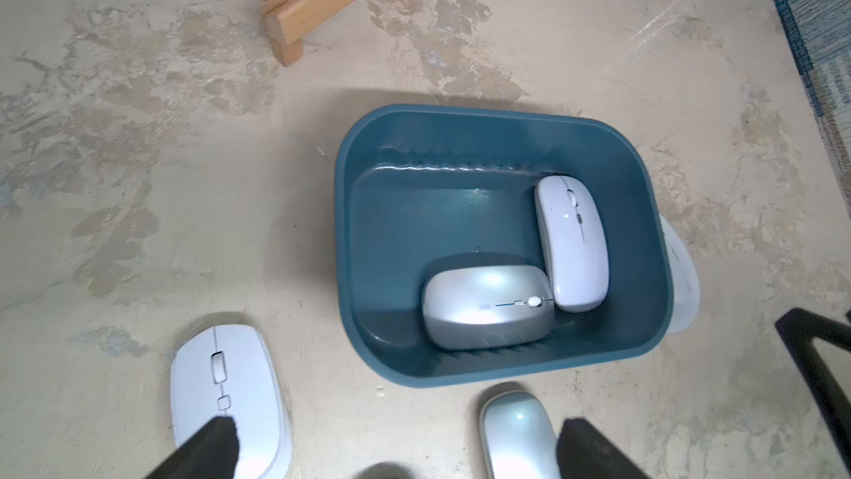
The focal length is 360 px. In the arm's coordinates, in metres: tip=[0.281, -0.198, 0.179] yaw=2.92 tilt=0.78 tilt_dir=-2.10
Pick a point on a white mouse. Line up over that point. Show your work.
White mouse: pixel (572, 244)
Where the gripper would land: (334, 375)
Gap right in the image ≈ 0.184 m
Gap up in the image ≈ 0.092 m
Image right, in the arm's axes = (cos(yaw), sin(yaw)) = (cos(2.92), sin(2.92)) = (-0.976, 0.220)
Image up, in the arm's axes = (-sin(yaw), cos(yaw)) = (-0.220, -0.976)
Move = gap right × image right + gap up × image up = 0.184 × (-0.976, 0.220) + 0.092 × (-0.220, -0.976) = (-0.200, -0.049) m
New position = tip + move = (0.281, -0.198) + (-0.200, -0.049) = (0.081, -0.247) m
Distance to move = √((-0.200)² + (-0.049)²) = 0.206 m
Lined up before moving (within 0.02 m)? 0.206 ≥ 0.02, so no
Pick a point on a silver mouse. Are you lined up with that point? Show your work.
Silver mouse: pixel (487, 306)
Where the gripper would land: (334, 375)
Gap right in the image ≈ 0.105 m
Gap up in the image ≈ 0.043 m
Image right, in the arm's axes = (cos(yaw), sin(yaw)) = (cos(2.92), sin(2.92)) = (-0.976, 0.220)
Image up, in the arm's axes = (-sin(yaw), cos(yaw)) = (-0.220, -0.976)
Move = gap right × image right + gap up × image up = 0.105 × (-0.976, 0.220) + 0.043 × (-0.220, -0.976) = (-0.112, -0.019) m
New position = tip + move = (0.281, -0.198) + (-0.112, -0.019) = (0.169, -0.217) m
Distance to move = √((-0.112)² + (-0.019)²) = 0.114 m
Lined up (within 0.02 m)? 0.114 ≥ 0.02, so no
